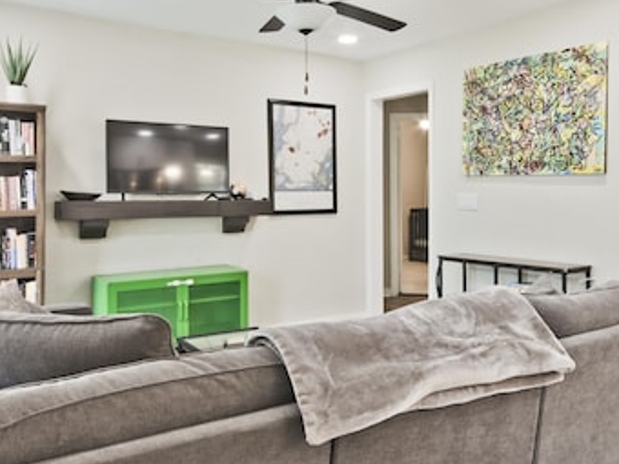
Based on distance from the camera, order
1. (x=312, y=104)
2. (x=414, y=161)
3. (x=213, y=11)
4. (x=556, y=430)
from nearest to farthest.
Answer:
1. (x=556, y=430)
2. (x=213, y=11)
3. (x=312, y=104)
4. (x=414, y=161)

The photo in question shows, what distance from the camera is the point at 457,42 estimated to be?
15.6 feet

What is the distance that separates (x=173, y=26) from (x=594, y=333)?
12.7ft

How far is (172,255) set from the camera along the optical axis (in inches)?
198

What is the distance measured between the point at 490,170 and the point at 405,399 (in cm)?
329

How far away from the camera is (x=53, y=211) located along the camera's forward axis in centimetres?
455

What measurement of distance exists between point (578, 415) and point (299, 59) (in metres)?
4.23

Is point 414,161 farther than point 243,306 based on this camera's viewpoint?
Yes

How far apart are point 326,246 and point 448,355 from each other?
4108mm

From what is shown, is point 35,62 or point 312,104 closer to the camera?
point 35,62

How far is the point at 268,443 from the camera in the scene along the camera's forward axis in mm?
1371

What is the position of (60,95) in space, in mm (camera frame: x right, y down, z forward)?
(-1712, -960, 4548)

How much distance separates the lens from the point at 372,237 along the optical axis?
5.93 m

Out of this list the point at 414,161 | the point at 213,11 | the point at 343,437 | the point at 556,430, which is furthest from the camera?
the point at 414,161

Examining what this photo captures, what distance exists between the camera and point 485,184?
4.59 meters

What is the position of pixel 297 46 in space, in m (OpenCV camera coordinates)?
(-0.09, -1.59, 5.34)

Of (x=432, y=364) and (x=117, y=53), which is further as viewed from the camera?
(x=117, y=53)

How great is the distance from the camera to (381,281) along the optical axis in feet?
19.6

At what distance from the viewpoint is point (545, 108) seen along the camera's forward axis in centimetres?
407

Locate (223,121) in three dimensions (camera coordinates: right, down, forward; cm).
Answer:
(-69, -91, 520)

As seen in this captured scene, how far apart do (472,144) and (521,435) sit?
3157 millimetres

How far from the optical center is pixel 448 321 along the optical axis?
5.77 feet

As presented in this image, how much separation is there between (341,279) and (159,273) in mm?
1762
